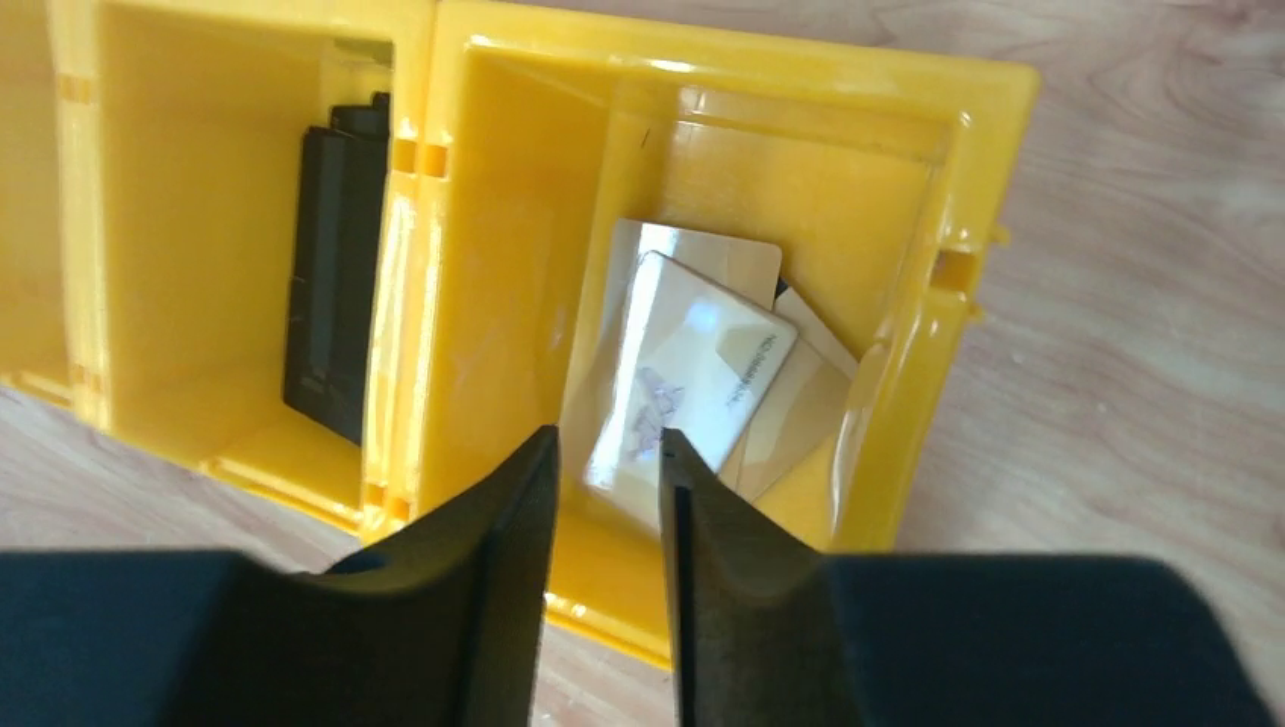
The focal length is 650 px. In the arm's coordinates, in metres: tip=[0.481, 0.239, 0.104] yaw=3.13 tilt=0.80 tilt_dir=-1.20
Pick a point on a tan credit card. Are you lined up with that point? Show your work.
Tan credit card: pixel (706, 344)
Going straight down, the gripper lands at: (691, 394)
Offset right in the picture ≈ 0.005 m
Offset up in the picture ≈ 0.017 m
Picture right, in the arm's axes = (cos(yaw), sin(yaw)) = (cos(3.13), sin(3.13)) = (-1.000, 0.012)
Picture up, in the arm's axes = (-sin(yaw), cos(yaw)) = (-0.012, -1.000)
Move = offset right × picture right + offset up × picture up = 0.005 × (-1.000, 0.012) + 0.017 × (-0.012, -1.000) = (-0.005, -0.017) m
Goal = tip + move = (0.481, 0.239) + (-0.005, -0.017) = (0.476, 0.222) m
Length of the move = √((-0.005)² + (-0.017)²) = 0.018 m
Lined up (within 0.02 m)? 0.018 < 0.02, so yes
